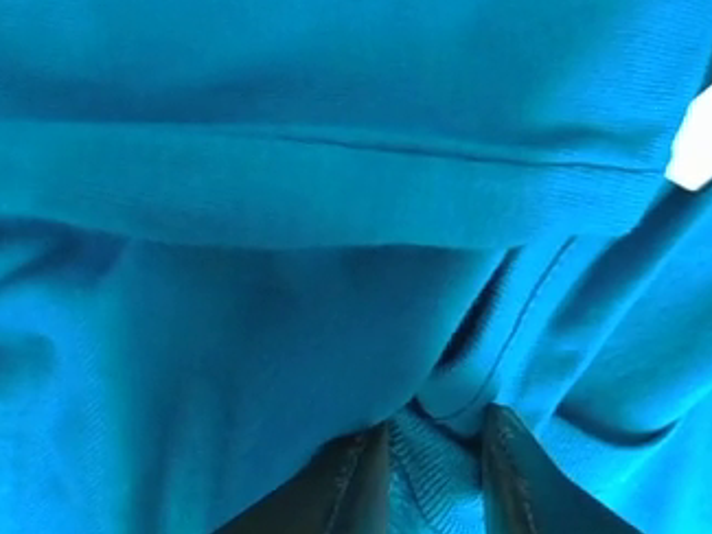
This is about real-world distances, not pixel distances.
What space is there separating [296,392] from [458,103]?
5.2cm

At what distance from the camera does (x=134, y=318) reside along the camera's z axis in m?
0.12

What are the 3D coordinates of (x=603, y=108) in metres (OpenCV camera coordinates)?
(0.030, -0.019, 0.101)

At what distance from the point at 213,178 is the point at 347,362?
0.04 m

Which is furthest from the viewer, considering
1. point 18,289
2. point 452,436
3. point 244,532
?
point 452,436

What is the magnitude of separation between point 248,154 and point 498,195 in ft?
0.10

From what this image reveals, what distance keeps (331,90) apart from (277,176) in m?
0.01

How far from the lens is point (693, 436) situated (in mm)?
192

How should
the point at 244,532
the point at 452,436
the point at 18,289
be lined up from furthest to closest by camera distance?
the point at 452,436 → the point at 18,289 → the point at 244,532

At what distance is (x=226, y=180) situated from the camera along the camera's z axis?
0.10 meters

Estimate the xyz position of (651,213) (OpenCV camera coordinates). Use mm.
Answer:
(49, -9, 138)

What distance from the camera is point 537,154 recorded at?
0.10 m

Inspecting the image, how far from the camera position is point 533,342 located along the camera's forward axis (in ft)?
0.47

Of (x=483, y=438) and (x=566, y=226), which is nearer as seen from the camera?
(x=566, y=226)

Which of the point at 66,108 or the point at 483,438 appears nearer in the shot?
the point at 66,108

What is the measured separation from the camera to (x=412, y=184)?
3.96 inches

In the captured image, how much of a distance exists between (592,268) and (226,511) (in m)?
0.07

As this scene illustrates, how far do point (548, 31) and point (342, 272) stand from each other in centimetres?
4.5

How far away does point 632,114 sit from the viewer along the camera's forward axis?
4.01 inches

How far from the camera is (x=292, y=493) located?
0.10m

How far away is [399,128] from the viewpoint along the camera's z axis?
103 mm

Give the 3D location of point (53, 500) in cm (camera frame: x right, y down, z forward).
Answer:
(-4.6, 3.5, 13.2)

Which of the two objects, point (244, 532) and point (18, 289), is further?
point (18, 289)
